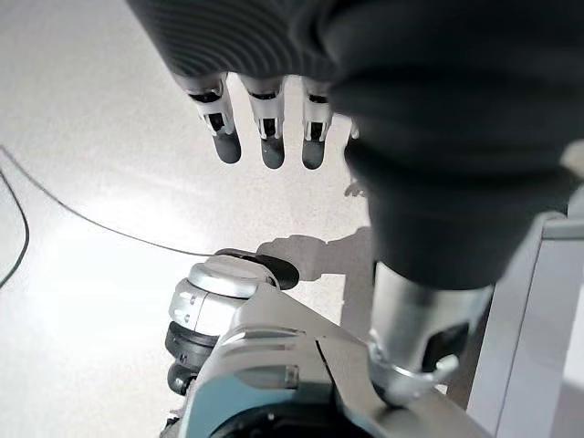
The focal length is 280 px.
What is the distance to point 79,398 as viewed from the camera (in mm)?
603

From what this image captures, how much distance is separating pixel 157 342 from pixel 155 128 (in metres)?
0.49

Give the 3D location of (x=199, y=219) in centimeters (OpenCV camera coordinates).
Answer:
(-20.7, -5.1, 66.4)

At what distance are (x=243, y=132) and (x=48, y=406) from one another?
0.74m

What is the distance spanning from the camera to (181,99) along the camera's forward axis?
2.194 feet

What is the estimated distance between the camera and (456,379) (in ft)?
2.34

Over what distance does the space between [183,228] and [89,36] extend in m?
0.49

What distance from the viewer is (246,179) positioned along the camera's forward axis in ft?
2.29

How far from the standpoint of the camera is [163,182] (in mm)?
652

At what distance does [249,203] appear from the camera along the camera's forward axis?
2.279 feet

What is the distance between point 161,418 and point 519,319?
775 millimetres

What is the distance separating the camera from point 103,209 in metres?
0.63

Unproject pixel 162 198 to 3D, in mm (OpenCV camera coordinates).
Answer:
(-287, -98, 651)

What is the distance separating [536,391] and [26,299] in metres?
1.01

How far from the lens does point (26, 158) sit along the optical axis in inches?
24.47

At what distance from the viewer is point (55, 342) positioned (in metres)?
0.60

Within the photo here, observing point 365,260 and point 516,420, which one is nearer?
point 516,420

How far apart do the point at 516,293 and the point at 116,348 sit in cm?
85.5

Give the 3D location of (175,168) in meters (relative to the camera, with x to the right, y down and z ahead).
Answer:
(-0.260, -0.170, 0.657)
